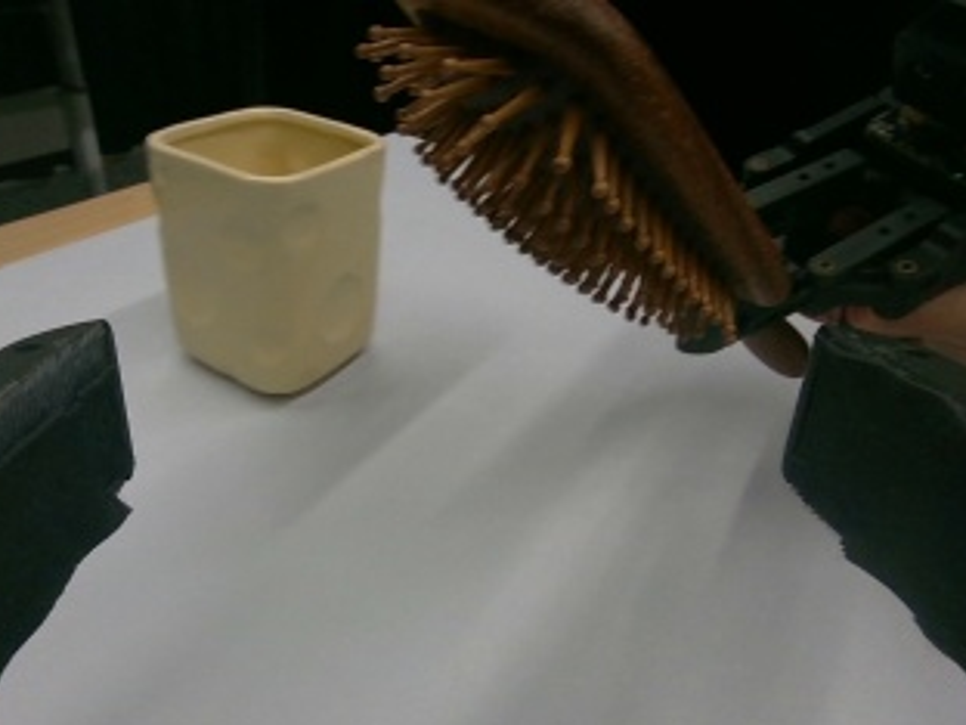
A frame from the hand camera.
Which appears later when sweeping across the photo from left to right, the cup or the brown wooden bristle hairbrush? -> the brown wooden bristle hairbrush
If this photo were mirrored horizontally, which would appear on the right, the cup or the brown wooden bristle hairbrush? -> the cup
Picture a shutter sliding down over the image from the top. Which gets covered first: the brown wooden bristle hairbrush or the cup? -> the brown wooden bristle hairbrush
